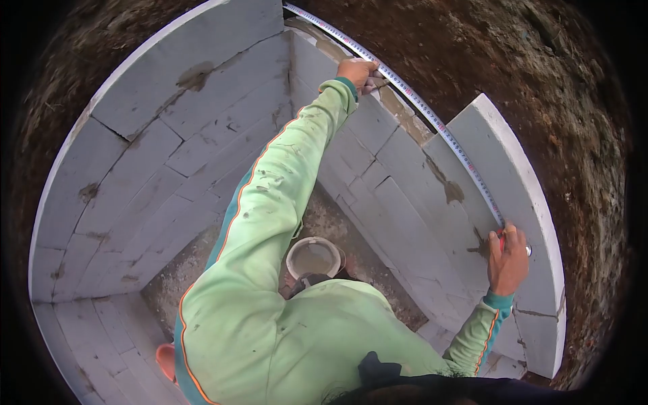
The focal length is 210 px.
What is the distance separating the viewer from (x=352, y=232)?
1383 millimetres

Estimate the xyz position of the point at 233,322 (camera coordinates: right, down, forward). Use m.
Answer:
(-0.083, 0.113, 0.155)

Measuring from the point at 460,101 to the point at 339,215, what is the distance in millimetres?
1110

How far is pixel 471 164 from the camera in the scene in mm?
331

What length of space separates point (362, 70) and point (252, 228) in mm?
342

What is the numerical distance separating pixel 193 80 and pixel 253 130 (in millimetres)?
461

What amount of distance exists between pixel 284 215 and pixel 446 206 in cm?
43.0

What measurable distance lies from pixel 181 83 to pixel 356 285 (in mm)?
726

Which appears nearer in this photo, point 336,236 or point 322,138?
point 322,138

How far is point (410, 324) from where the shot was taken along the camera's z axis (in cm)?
122.7

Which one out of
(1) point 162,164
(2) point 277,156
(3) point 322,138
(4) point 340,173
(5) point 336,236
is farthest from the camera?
(5) point 336,236

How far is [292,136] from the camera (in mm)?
306

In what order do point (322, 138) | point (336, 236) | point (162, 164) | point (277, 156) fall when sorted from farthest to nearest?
1. point (336, 236)
2. point (162, 164)
3. point (322, 138)
4. point (277, 156)

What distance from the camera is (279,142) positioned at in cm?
30.3

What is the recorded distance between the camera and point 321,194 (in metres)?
1.421

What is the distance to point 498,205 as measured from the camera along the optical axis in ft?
1.011

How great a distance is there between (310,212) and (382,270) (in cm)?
64.5

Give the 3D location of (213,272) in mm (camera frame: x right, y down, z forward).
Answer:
(-112, 75, 182)

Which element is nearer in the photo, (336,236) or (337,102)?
(337,102)

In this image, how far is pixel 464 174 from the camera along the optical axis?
1.215ft

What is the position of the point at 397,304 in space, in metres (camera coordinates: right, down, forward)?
(0.540, 0.769, 1.309)

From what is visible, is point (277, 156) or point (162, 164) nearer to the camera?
point (277, 156)

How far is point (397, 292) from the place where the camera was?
4.285 feet
